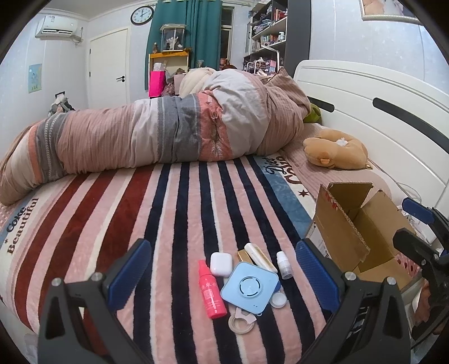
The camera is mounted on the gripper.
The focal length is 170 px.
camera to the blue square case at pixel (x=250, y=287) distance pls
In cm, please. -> 24
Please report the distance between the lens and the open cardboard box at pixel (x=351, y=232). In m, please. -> 0.18
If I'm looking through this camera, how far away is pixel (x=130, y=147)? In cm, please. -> 51
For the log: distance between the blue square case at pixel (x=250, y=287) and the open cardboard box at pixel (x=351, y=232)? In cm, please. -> 18
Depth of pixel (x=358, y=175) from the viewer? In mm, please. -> 449
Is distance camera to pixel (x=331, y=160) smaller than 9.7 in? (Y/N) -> N
